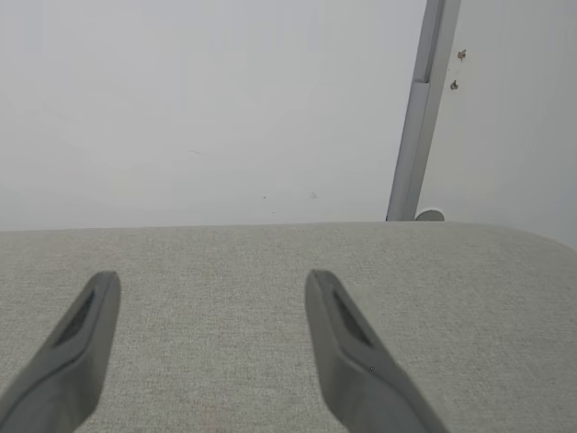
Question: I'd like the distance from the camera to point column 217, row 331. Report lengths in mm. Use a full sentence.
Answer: From the lens, point column 217, row 331 is about 299 mm away.

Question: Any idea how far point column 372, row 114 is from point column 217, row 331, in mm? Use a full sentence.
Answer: The vector from point column 372, row 114 to point column 217, row 331 has a length of 373 mm.

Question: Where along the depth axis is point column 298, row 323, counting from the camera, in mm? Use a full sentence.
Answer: Point column 298, row 323 lies at roughly 316 mm from the camera.

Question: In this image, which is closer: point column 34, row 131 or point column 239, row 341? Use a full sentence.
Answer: Point column 34, row 131 and point column 239, row 341 differ in depth, and the closer of them is point column 239, row 341.

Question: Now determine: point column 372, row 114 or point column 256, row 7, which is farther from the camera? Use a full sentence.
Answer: Between point column 372, row 114 and point column 256, row 7, the object deeper in the scene is point column 372, row 114.

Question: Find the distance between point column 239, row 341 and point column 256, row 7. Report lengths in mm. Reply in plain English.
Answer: Straight-line distance, point column 239, row 341 to point column 256, row 7: 366 mm.

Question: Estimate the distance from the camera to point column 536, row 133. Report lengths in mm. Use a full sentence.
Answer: Seen from the camera, point column 536, row 133 lies at a depth of 667 mm.

